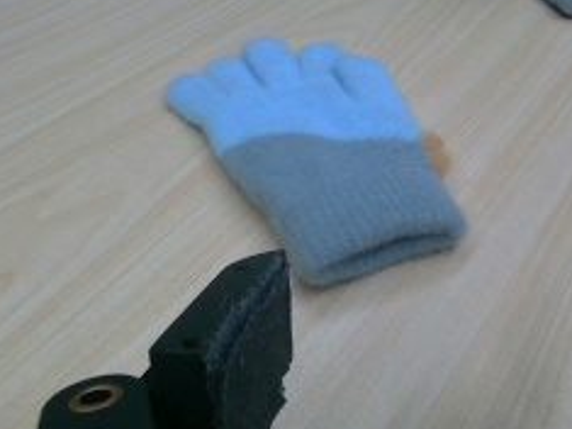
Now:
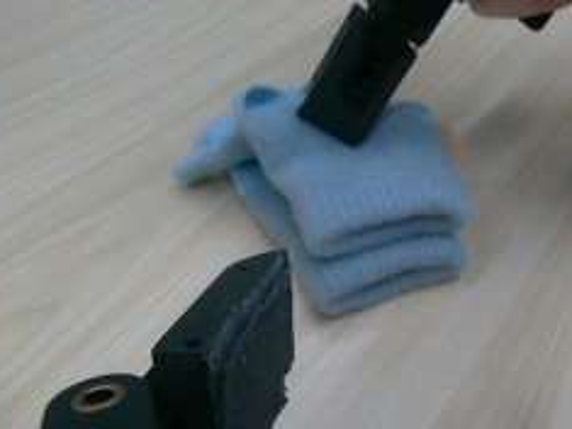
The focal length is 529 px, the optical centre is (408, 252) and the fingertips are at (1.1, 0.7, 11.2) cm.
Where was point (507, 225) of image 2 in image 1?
[507, 191]
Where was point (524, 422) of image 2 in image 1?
[528, 404]
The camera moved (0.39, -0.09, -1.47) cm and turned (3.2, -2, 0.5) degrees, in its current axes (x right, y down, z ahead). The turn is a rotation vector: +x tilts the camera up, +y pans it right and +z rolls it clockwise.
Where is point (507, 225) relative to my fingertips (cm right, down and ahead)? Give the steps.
Match in image 1: (507, 191)
Lens distortion: small
Corrected for the turn = (507, 191) rotated by (-3.2, 2, -0.5) degrees = (525, 220)
Shift in x = 525 - 507 = 18 px
Pixels from centre = 525 - 408 = 117 px
Depth = (focal length * move right - pixels from centre * move ahead) / shift = (529 * 0.39 - 117 * (-1.47)) / 18 = (206.31 - (-171.99)) / 18 = 378.3 / 18 = 21.0 cm
Right of the camera = (x - centre x) * depth / focal length = (507 - 408) * 21.0 / 529 = 3.9 cm
Down from the camera = (y - centre y) * depth / focal length = (225 - 252) * 21.0 / 529 = -1.1 cm
Offset = (right, down, depth) - fingertips = (3.9, -1.1, 21.0) - (1.1, 0.7, 11.2) = (2.8, -1.8, 9.8) cm
Would closing now pinch that exact spot? no
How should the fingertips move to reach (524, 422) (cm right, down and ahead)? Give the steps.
Match in image 1: (528, 404)
Lens distortion: small
Corrected for the turn = (528, 404) rotated by (-3.2, 2, -0.5) degrees = (551, 437)
Shift in x = 551 - 524 = 27 px
Pixels from centre = 551 - 408 = 143 px
Depth = (focal length * move right - pixels from centre * move ahead) / shift = (529 * 0.39 - 143 * (-1.47)) / 27 = (206.31 - (-210.21)) / 27 = 416.52 / 27 = 15.4 cm
Right of the camera = (x - centre x) * depth / focal length = (524 - 408) * 15.4 / 529 = 3.4 cm
Down from the camera = (y - centre y) * depth / focal length = (422 - 252) * 15.4 / 529 = 4.9 cm
Offset = (right, down, depth) - fingertips = (3.4, 4.9, 15.4) - (1.1, 0.7, 11.2) = (2.3, 4.2, 4.2) cm
Would closing now pinch that exact spot? no
